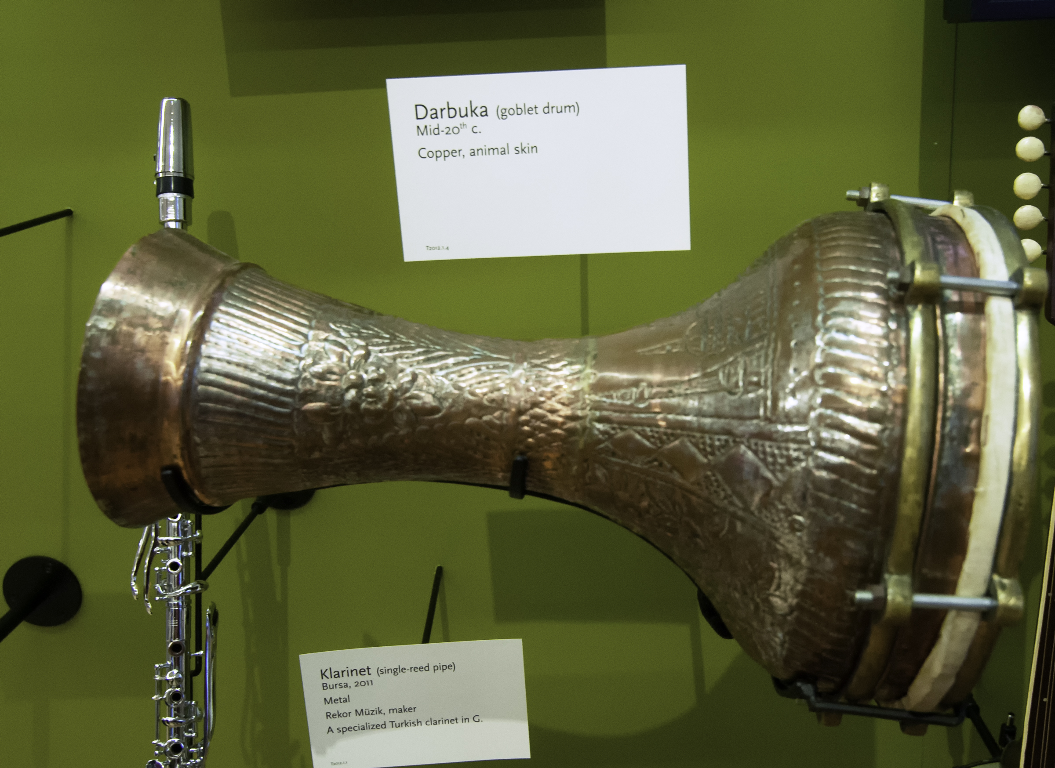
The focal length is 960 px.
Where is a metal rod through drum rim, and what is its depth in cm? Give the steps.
Pixel: (929, 601)
Edges: (853, 598), (998, 603)
Apparent span = √((998 - 853)² + (603 - 598)²) = 145 px
Actual span ≈ 6.2 cm
Depth = focal length · actual span / apparent span = 960 · 6.2 / 145 = 41.0 cm
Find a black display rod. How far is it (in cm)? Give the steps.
Pixel: (433, 605)
Edges: (425, 642), (440, 566)
Apparent span = √((440 - 425)² + (642 - 566)²) = 77 px
Actual span ≈ 5.5 cm
Depth = focal length · actual span / apparent span = 960 · 5.5 / 77 = 68.6 cm
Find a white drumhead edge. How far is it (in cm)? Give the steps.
Pixel: (989, 467)
Edges: (934, 708), (989, 222)
Apparent span = √((989 - 934)² + (708 - 222)²) = 489 px
Actual span ≈ 21.2 cm
Depth = focal length · actual span / apparent span = 960 · 21.2 / 489 = 41.6 cm
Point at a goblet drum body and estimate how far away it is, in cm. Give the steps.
Pixel: (588, 418)
Edges: (85, 366), (1009, 469)
Apparent span = √((1009 - 85)² + (469 - 366)²) = 930 px
Actual span ≈ 44.8 cm
Depth = focal length · actual span / apparent span = 960 · 44.8 / 930 = 46.2 cm
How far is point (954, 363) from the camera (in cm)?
41.4
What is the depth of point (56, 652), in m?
0.729
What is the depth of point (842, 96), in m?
0.649
